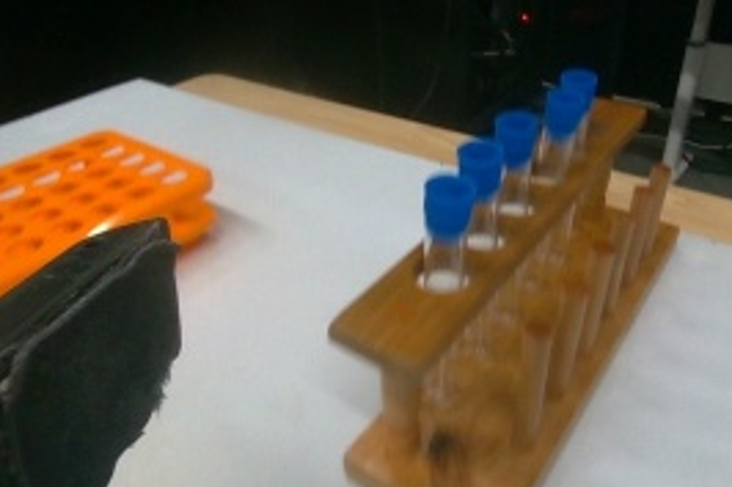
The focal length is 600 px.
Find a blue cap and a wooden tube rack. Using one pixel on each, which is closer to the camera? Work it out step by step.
Blue cap: at (449, 188), depth ≈ 19.6 cm
Wooden tube rack: at (452, 458), depth ≈ 23.1 cm
Comparison: 19.6 < 23.1
Closer to the camera: blue cap
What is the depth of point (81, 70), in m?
1.187
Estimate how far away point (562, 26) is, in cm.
194.9
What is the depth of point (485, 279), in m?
0.214
